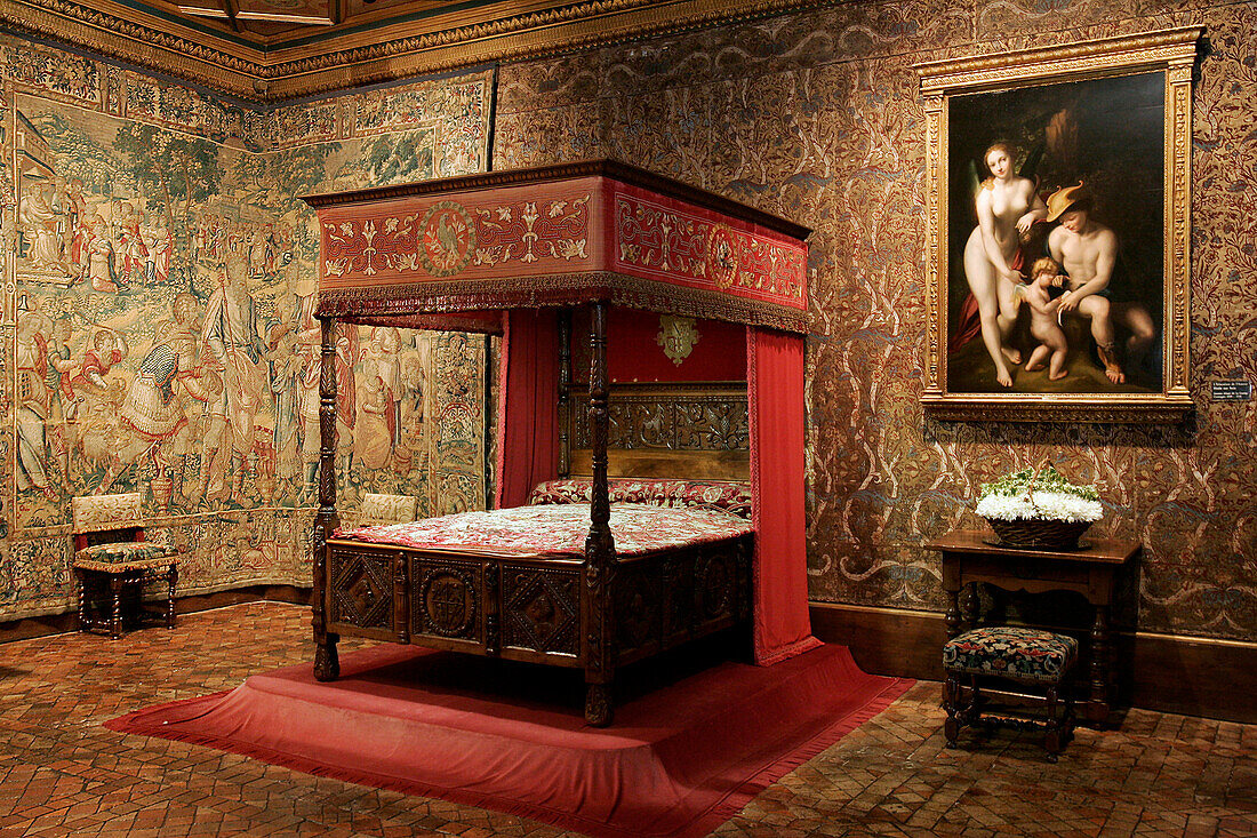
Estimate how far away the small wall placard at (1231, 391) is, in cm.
601.6
